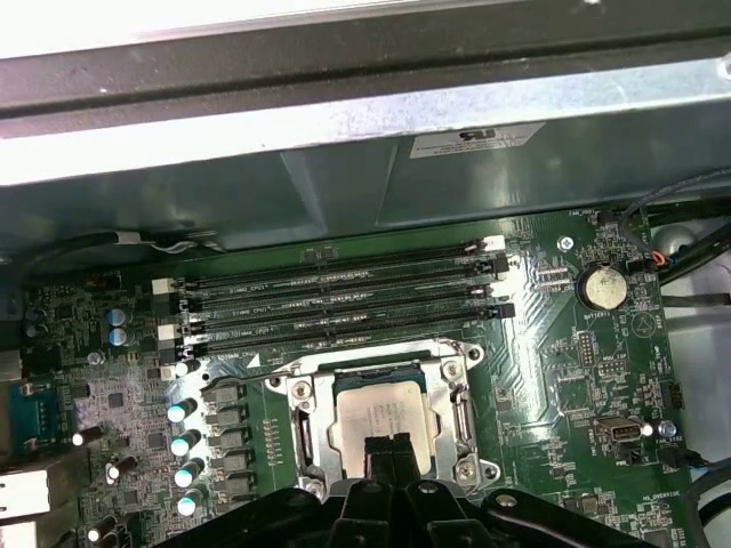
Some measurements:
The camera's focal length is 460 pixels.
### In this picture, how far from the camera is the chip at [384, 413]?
~20.4 centimeters

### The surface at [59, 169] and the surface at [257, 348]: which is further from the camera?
the surface at [257, 348]

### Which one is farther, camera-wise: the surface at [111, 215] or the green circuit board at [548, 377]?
the green circuit board at [548, 377]

